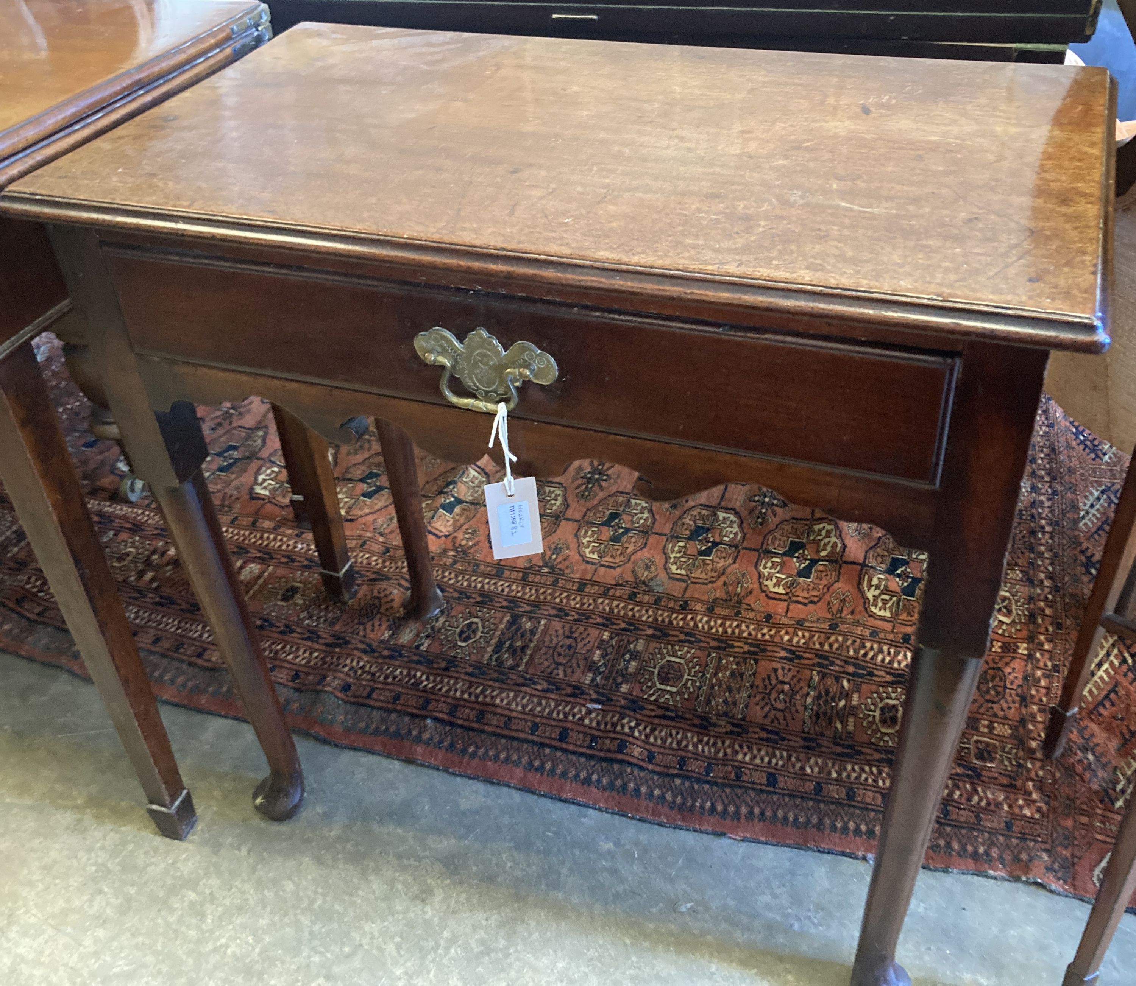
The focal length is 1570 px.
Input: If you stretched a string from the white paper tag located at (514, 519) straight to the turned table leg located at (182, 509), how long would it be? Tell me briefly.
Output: They're about 30 centimetres apart.
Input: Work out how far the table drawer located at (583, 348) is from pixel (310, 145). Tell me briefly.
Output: Around 27 centimetres, point to point.
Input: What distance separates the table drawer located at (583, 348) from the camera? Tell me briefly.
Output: That's 101 centimetres.
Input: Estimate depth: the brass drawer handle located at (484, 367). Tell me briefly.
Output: The brass drawer handle located at (484, 367) sits about 103 centimetres away.
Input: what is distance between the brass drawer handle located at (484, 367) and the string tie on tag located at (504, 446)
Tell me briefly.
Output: I'd say 6 centimetres.
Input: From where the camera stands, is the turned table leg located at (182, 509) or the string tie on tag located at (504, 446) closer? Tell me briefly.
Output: That's the string tie on tag.
